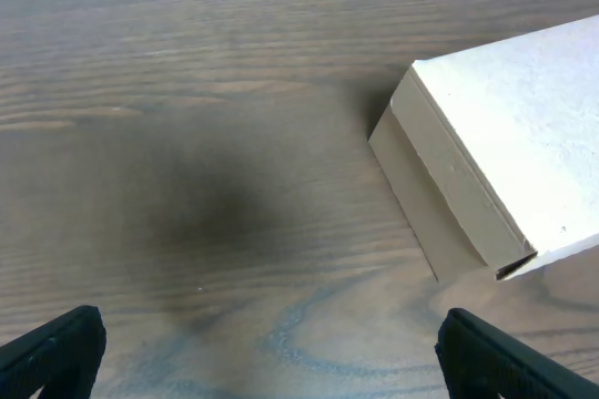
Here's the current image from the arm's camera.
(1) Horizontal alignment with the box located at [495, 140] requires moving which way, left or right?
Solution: right
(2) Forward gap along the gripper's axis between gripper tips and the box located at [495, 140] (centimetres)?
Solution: approximately 13.1 centimetres
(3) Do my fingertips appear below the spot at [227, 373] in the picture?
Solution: no
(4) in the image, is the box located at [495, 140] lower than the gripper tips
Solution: no
